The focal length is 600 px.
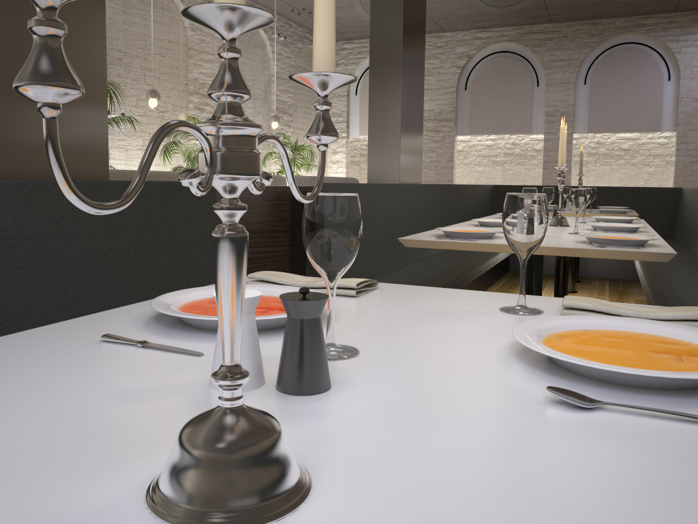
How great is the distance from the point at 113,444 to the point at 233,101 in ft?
1.12

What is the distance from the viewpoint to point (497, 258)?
4.83 metres

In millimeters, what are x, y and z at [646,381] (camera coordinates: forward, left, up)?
(729, -359, -175)

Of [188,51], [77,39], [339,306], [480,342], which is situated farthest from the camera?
[188,51]

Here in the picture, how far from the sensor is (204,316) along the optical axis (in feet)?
3.10

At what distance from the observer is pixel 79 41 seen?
213 centimetres

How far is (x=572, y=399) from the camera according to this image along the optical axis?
679mm

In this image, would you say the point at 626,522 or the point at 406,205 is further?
the point at 406,205

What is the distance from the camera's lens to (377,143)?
18.1ft

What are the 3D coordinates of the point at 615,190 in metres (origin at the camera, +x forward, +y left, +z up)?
(6.78, -2.99, 0.52)

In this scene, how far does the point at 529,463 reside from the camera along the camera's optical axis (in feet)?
1.75

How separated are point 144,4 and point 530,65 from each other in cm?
687

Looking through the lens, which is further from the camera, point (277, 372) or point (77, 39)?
point (77, 39)

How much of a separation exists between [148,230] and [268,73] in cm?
867

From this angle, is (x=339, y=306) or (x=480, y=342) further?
(x=339, y=306)

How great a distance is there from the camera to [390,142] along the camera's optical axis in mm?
5452

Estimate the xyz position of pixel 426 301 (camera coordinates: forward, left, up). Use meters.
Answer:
(1.26, -0.16, -0.14)

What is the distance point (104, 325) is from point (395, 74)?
473 cm

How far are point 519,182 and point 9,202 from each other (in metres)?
12.0

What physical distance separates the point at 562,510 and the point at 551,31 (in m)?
11.5

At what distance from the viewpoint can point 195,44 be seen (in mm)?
8261

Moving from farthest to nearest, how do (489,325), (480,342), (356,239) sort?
1. (489,325)
2. (480,342)
3. (356,239)

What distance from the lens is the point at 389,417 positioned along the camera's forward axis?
0.63 meters
